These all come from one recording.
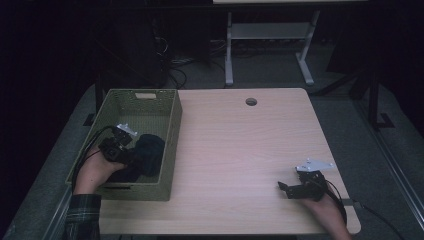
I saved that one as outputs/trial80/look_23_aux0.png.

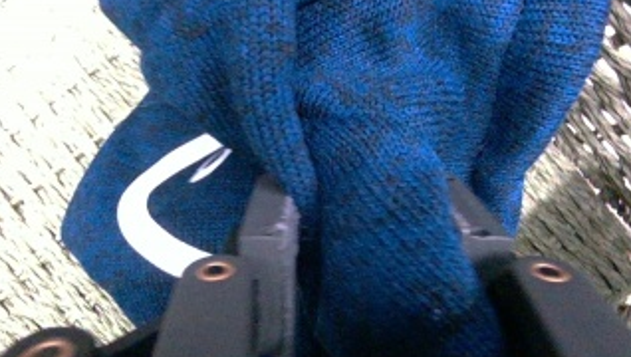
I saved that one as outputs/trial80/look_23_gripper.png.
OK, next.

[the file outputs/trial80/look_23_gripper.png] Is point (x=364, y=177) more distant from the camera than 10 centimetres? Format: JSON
{"value": false}

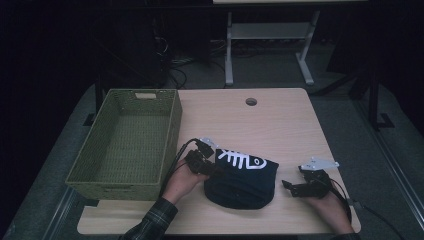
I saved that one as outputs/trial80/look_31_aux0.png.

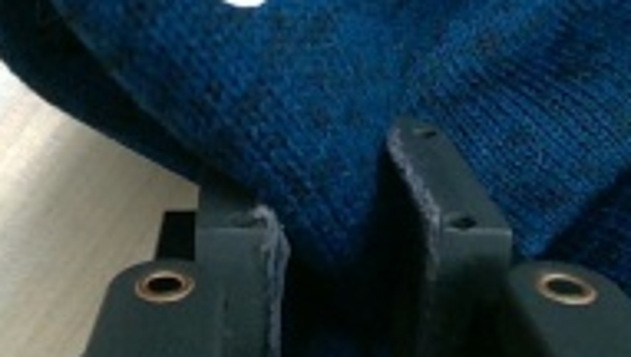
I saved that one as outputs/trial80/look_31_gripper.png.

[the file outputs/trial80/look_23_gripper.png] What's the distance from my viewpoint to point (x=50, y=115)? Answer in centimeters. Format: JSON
{"value_cm": 18.0}

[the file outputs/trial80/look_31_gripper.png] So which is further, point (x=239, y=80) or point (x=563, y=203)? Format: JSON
{"value": "point (x=563, y=203)"}

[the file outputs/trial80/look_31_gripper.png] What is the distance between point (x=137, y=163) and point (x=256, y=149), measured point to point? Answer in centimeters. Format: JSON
{"value_cm": 5.6}

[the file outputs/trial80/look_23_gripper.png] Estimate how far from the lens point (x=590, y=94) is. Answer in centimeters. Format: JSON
{"value_cm": 14.9}

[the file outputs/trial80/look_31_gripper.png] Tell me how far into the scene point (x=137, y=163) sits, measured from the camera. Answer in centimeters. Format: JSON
{"value_cm": 13.4}

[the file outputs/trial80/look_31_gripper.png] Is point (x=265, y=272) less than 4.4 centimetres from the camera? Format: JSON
{"value": false}

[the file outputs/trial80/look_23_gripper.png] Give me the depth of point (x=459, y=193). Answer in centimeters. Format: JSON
{"value_cm": 8.8}

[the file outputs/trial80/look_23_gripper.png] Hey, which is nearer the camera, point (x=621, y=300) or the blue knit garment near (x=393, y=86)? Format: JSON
{"value": "blue knit garment near (x=393, y=86)"}

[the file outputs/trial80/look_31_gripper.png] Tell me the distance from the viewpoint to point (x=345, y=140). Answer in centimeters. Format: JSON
{"value_cm": 9.2}

